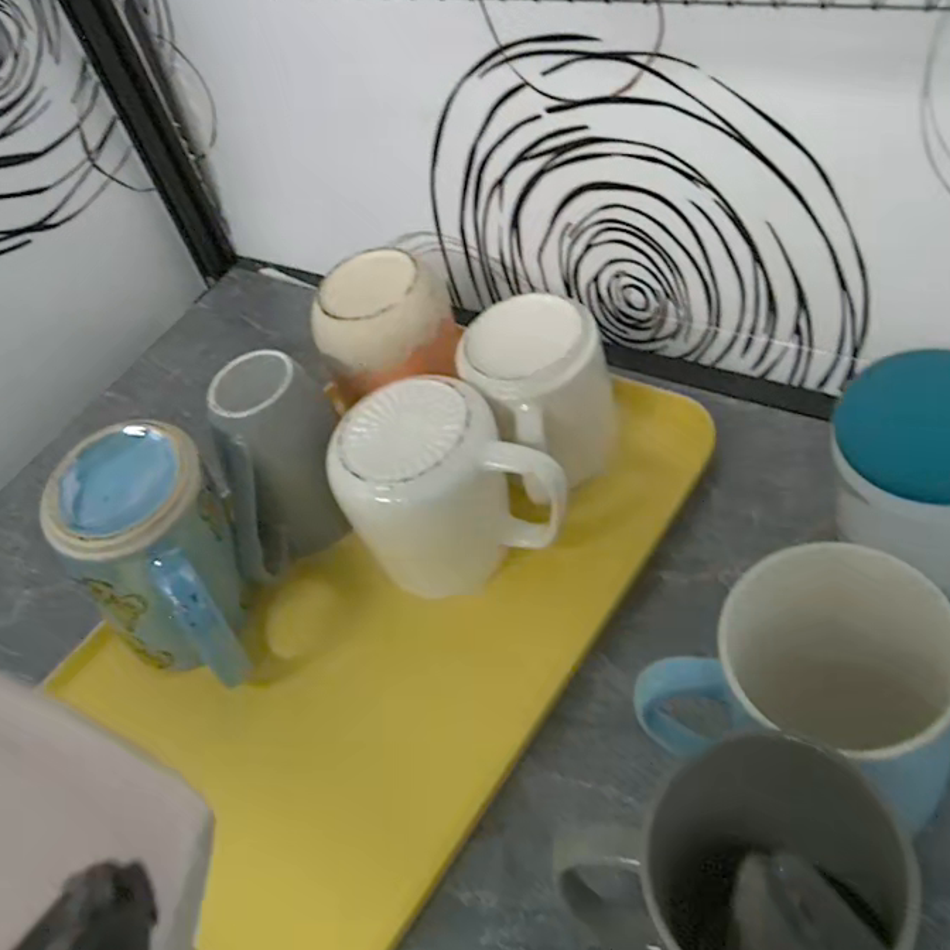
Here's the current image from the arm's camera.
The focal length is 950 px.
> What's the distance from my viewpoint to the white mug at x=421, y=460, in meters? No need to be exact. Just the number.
0.48
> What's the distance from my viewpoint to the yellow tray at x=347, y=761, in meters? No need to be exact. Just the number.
0.47
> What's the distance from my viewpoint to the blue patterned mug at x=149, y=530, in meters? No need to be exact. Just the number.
0.47
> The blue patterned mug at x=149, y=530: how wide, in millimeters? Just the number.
126
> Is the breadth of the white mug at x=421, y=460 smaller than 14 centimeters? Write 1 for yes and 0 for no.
1
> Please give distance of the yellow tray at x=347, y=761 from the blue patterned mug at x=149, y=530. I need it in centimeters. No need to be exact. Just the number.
15
